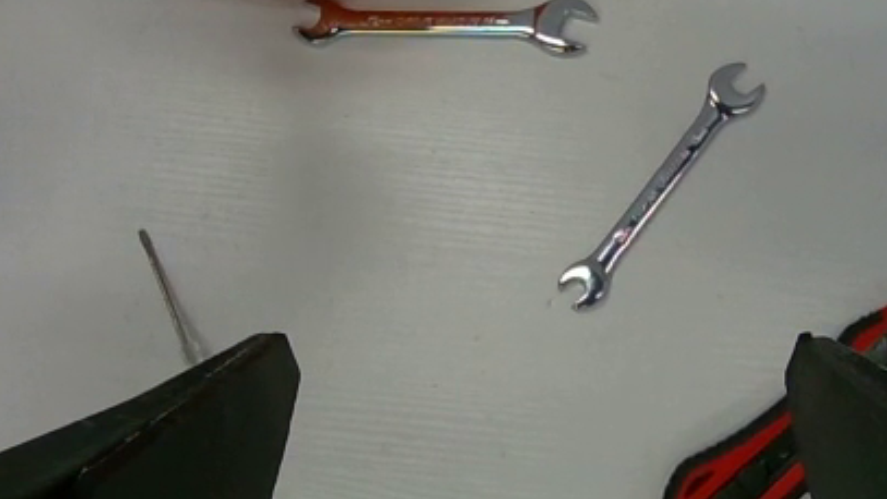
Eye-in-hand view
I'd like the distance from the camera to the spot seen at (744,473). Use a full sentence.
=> The spot seen at (744,473) appears at a camera distance of 34.4 cm.
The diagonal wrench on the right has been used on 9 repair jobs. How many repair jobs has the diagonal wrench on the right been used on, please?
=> 9 repair jobs
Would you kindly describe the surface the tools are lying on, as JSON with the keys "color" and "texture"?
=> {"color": "whitish grey", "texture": "fine streaks"}
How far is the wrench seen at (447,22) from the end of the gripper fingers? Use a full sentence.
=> The wrench seen at (447,22) is located 29.8 cm from the end effector's fingertips.
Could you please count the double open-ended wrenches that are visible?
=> There are two double open-ended wrenches visible.
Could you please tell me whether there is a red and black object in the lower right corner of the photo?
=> Yes, there is a red and black object in the lower right corner.
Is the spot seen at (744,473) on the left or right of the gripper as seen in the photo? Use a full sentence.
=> The spot seen at (744,473) lies to the gripper's right.
